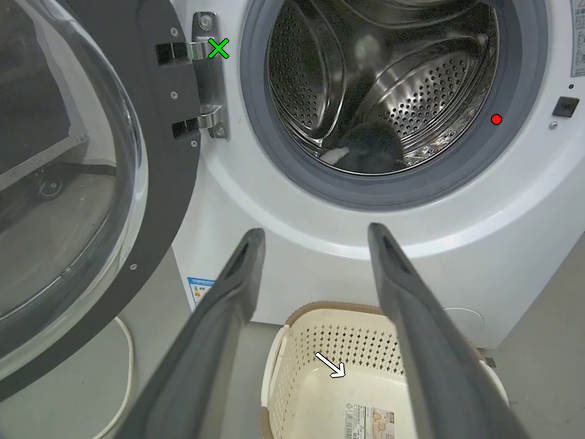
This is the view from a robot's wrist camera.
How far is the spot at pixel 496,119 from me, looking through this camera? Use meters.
0.379
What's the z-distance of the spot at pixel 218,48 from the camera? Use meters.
0.383
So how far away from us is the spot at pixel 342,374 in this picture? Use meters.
0.561
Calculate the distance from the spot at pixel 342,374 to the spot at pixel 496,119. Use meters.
0.500
